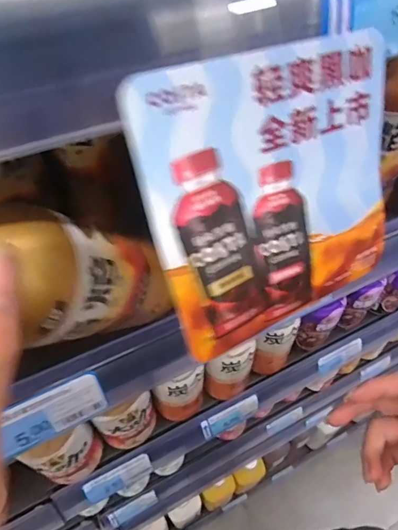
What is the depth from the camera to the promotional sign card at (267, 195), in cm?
12.2
